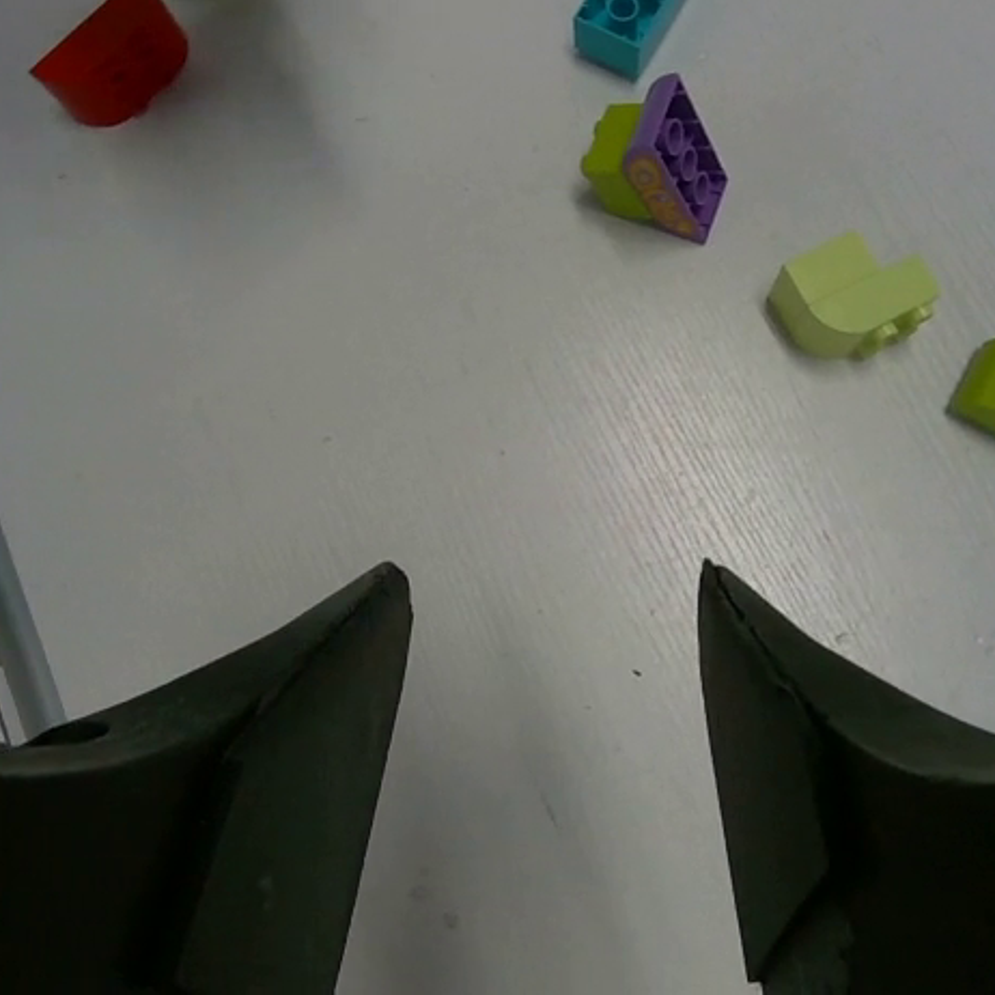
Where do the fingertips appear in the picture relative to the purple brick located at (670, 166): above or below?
Below
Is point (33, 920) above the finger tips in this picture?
No
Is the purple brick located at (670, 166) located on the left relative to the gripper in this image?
No
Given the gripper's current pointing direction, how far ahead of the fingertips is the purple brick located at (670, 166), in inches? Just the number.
8.6
